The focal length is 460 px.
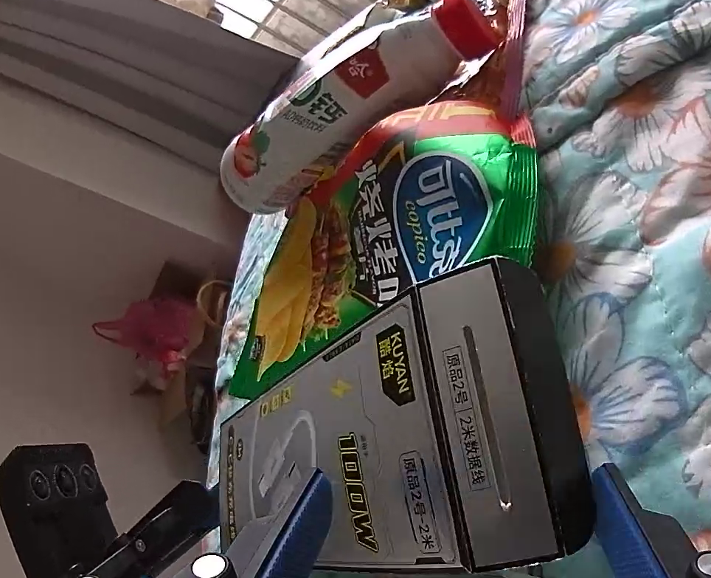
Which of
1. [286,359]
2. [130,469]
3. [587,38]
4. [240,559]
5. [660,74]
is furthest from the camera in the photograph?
[130,469]

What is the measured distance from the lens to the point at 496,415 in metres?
0.102

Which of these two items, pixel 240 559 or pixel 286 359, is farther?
pixel 286 359

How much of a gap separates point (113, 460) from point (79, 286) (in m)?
0.597

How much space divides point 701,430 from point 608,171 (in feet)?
0.323

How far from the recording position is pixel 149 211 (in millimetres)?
1281

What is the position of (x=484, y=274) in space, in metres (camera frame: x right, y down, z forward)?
(0.033, -0.004, 0.115)

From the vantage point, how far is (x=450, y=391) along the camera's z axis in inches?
4.43

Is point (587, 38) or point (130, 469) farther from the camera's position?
point (130, 469)

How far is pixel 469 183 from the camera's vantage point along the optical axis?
155 millimetres

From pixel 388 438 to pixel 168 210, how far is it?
1.374 metres

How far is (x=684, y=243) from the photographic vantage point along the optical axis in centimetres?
10.9

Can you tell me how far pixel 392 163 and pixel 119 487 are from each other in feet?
5.136

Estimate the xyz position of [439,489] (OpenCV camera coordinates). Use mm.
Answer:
(20, 51, 107)

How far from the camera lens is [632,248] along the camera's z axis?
12.4 centimetres

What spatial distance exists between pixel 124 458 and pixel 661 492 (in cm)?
165.0

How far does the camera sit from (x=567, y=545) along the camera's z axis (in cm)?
8.1

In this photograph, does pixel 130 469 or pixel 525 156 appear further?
pixel 130 469

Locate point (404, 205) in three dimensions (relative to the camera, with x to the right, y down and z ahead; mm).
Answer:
(20, -35, 188)

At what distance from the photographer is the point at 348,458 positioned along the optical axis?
139mm

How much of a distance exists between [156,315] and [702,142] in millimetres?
1516

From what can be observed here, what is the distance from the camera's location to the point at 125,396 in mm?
1460

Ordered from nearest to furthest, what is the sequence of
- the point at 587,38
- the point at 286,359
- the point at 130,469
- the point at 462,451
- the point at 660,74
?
the point at 462,451 → the point at 660,74 → the point at 587,38 → the point at 286,359 → the point at 130,469
